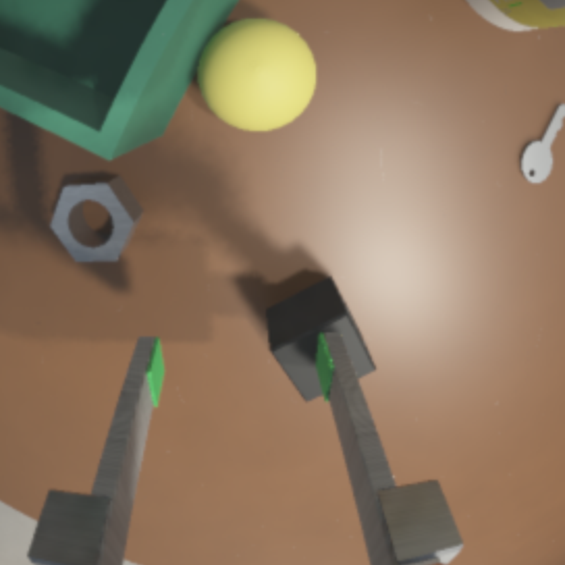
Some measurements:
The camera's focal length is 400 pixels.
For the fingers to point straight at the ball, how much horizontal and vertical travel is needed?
The move is 0.2 in right and 4.0 in up.
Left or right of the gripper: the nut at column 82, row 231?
Left, as far as I can tell.
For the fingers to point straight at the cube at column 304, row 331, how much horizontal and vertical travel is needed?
About 1.0 in right and 0.3 in up.
